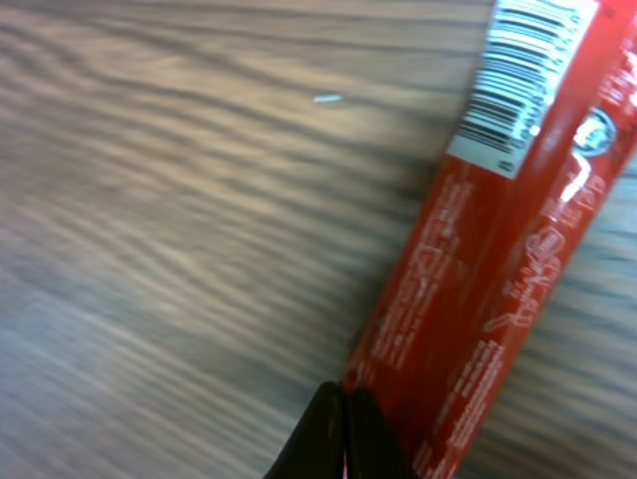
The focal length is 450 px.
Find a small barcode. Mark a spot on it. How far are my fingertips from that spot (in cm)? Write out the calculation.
Where the fingertips would meet: pixel (347, 407), depth ~ 9.5 cm
Small barcode: pixel (539, 26), depth ~ 8.0 cm
Forward = object depth - fingertip depth = 8.0 - 9.5 = -1.5 cm
Right of the fingertips ~ 3.5 cm
Down from the fingertips ~ -7.4 cm
Straight-line distance = sqrt(forward**2 + right**2 + down**2) = sqrt((-1.5)**2 + 3.5**2 + (-7.4)**2) = 8.3 cm
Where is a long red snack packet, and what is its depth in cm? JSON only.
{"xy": [588, 59], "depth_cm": 7.6}
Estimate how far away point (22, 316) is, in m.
0.137
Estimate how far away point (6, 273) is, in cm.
13.9
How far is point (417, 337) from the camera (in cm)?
8.8
